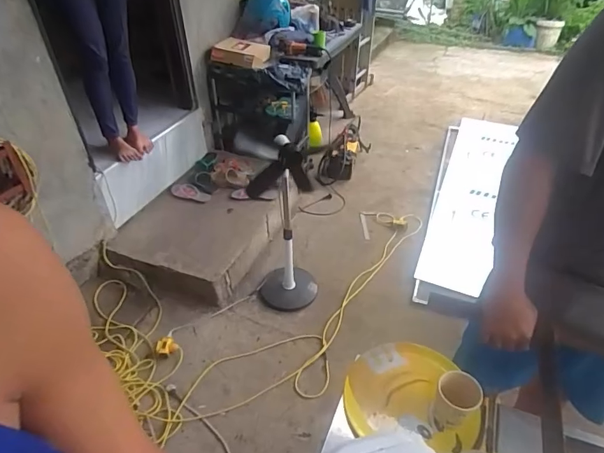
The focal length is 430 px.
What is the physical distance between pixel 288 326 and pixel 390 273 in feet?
1.969

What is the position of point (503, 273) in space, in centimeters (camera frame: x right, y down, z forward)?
(40.1, 9.4, 84.8)

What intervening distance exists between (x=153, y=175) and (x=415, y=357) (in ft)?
6.261

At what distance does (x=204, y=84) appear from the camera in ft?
8.557

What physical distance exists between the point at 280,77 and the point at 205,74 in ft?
1.628

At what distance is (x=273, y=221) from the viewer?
7.587ft

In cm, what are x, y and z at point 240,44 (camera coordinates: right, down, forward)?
(-39.4, -116.7, 273.5)

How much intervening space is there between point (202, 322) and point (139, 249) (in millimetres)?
559

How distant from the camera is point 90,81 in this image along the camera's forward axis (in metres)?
2.054

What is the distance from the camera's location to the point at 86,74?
2.024 m

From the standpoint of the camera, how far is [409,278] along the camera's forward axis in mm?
2113

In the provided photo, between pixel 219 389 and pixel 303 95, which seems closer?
pixel 219 389

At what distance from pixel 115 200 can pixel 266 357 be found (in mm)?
1105

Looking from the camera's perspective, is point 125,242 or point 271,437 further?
point 125,242

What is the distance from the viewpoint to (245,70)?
8.323 feet

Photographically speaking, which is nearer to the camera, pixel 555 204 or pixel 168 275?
pixel 555 204

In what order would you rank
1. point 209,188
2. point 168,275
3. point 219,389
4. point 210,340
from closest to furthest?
point 219,389 → point 210,340 → point 168,275 → point 209,188

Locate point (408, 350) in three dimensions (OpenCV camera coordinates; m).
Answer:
(0.219, 0.257, 0.881)

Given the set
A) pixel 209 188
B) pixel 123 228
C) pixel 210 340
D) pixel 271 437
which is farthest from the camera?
pixel 209 188

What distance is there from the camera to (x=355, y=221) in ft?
8.418

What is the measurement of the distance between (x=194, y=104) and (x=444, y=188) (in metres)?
1.667

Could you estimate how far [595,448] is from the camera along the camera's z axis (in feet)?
2.198

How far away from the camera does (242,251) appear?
207.1 centimetres
